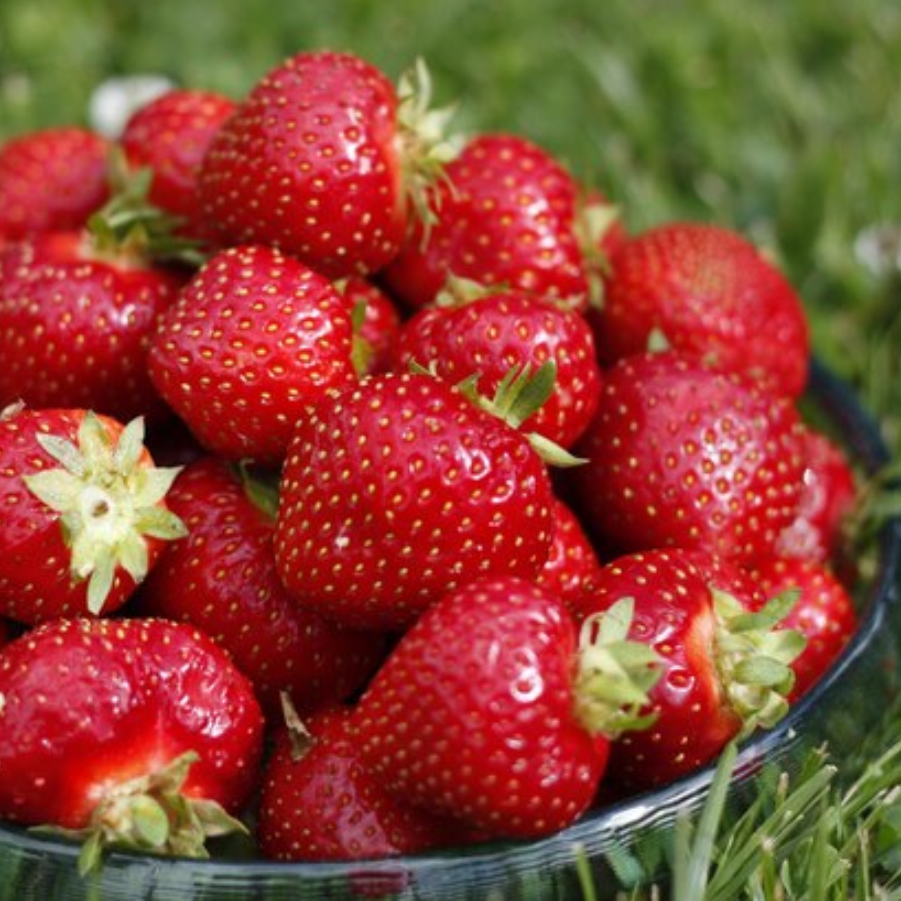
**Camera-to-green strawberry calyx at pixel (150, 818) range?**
around 32.9 centimeters

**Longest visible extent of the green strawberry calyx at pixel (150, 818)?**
around 2.4 centimeters

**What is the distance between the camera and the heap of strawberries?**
around 34.7 centimeters

